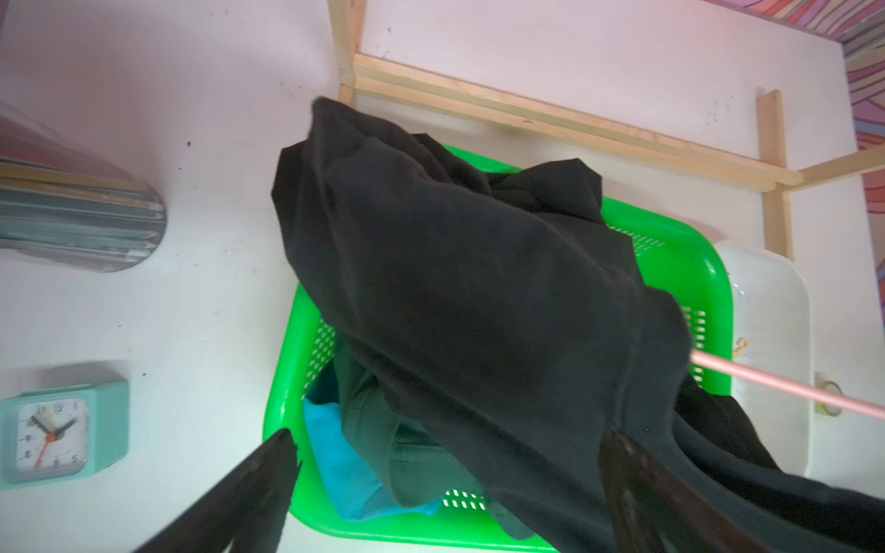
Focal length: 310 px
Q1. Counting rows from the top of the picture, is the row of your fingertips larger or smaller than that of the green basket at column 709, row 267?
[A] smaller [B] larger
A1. B

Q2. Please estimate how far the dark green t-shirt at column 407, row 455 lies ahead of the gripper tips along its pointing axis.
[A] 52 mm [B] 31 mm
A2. A

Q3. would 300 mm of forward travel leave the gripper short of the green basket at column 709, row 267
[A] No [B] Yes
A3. A

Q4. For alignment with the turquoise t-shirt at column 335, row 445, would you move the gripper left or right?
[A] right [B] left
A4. B

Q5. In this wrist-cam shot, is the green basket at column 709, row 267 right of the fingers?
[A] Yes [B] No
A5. A

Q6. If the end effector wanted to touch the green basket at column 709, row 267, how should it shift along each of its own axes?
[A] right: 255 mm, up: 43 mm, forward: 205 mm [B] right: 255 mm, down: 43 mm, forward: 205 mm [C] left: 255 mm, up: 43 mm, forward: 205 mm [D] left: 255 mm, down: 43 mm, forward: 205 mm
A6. B

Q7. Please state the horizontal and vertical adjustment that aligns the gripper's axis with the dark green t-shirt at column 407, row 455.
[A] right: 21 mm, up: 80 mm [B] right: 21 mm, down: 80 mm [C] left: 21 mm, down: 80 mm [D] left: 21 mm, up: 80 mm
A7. C

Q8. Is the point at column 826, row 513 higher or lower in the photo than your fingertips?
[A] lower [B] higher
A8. A

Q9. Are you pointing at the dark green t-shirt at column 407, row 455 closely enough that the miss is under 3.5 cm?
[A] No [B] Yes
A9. A

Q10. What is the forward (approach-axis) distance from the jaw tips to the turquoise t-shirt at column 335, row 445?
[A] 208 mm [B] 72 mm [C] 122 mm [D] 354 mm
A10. B

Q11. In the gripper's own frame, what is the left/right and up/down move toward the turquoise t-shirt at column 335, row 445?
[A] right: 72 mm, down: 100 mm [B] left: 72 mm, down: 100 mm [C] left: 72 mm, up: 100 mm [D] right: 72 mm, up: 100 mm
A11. B

